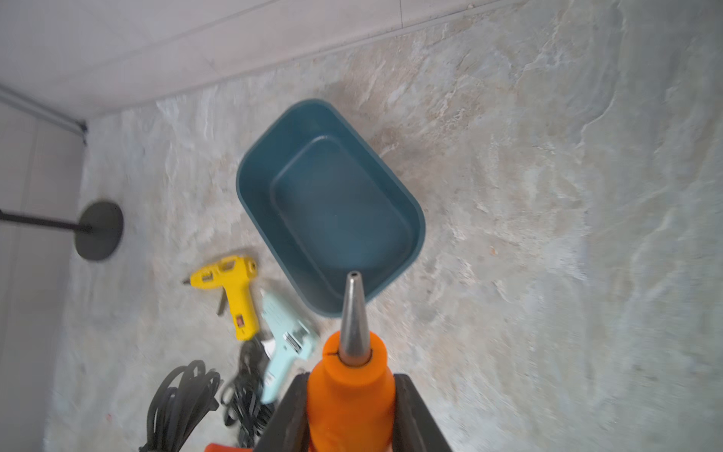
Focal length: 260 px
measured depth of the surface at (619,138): 30.7 cm.
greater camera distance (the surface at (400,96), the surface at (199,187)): The surface at (199,187).
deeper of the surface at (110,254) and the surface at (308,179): The surface at (110,254).
